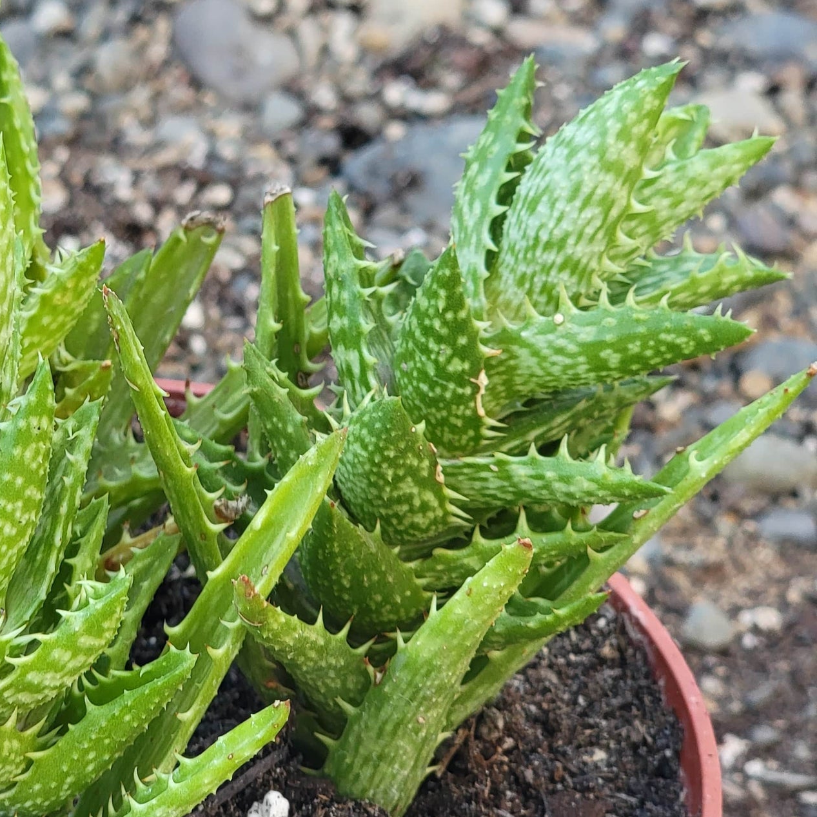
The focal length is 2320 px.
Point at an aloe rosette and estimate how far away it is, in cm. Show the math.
Pixel: (487, 418)
Edges: (311, 750), (669, 66)
Size in pixels = √((669 - 311)² + (750 - 66)²) = 772 px
Real size ≈ 7.1 cm
Distance from the camera = focal length × real size / size in pixels = 2320 × 7.1 / 772 = 21.3 cm
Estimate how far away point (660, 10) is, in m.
0.46
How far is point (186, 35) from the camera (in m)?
0.45
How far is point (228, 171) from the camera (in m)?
0.42
